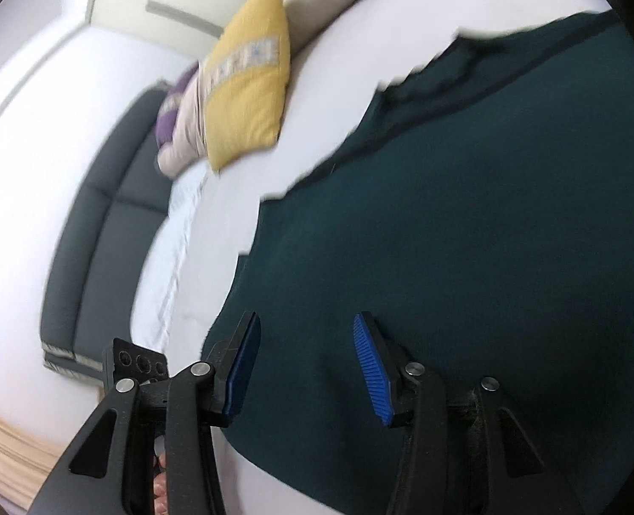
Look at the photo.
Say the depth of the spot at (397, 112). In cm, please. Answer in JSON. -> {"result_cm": 16.1}
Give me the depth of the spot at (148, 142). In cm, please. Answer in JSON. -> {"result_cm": 135.8}
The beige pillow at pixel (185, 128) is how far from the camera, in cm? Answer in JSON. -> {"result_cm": 84.9}
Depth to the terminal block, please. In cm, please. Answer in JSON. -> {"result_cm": null}
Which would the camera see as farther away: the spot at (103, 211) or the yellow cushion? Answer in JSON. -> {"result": "spot at (103, 211)"}
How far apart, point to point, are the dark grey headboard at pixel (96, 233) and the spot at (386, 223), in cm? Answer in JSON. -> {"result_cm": 165.0}
